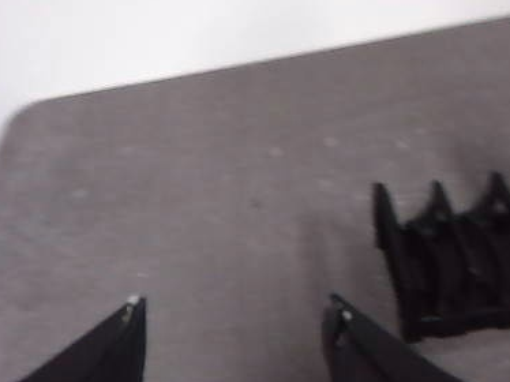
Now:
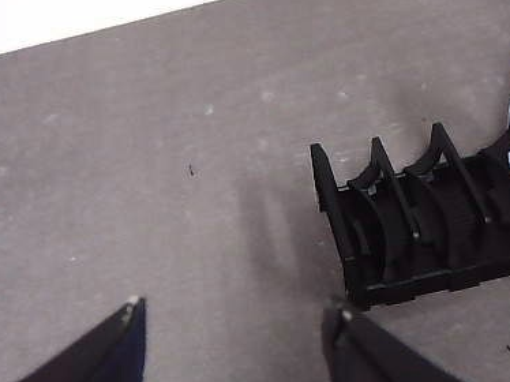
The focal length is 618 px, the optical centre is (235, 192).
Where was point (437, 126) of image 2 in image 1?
[494, 175]
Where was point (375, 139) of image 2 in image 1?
[436, 183]
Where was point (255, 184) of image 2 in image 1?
[316, 220]
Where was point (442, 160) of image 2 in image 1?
[498, 207]
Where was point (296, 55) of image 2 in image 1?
[359, 108]
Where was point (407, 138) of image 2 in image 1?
[462, 187]
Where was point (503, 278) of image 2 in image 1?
out of view
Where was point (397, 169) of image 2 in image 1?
[454, 213]
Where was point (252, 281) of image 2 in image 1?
[310, 307]
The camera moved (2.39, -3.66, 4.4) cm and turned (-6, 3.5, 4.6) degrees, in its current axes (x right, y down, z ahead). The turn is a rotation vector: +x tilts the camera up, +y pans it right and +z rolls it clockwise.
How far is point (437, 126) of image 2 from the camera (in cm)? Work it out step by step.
Match in image 1: (494, 175)
Lens distortion: small
Without the rotation = (494, 175) rotated by (6, -3.5, -4.6) degrees = (448, 92)
Shift in y = 92 - 126 = -34 px
Pixels from centre = 92 - 192 = -100 px
Depth = (focal length · move down - pixels from centre · move ahead) / shift = (618 · (-3.66) - (-100) · 4.4) / (-34) = (-2261.88 - (-440)) / (-34) = -1821.88 / (-34) = 53.6 cm
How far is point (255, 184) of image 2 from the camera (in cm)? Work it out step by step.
Match in image 1: (316, 220)
Lens distortion: small
Without the rotation = (316, 220) rotated by (6, -3.5, -4.6) degrees = (277, 150)
Shift in y = 150 - 184 = -34 px
Pixels from centre = 150 - 192 = -42 px
Depth = (focal length · move down - pixels from centre · move ahead) / shift = (618 · (-3.66) - (-42) · 4.4) / (-34) = (-2261.88 - (-184.8)) / (-34) = -2077.08 / (-34) = 61.1 cm
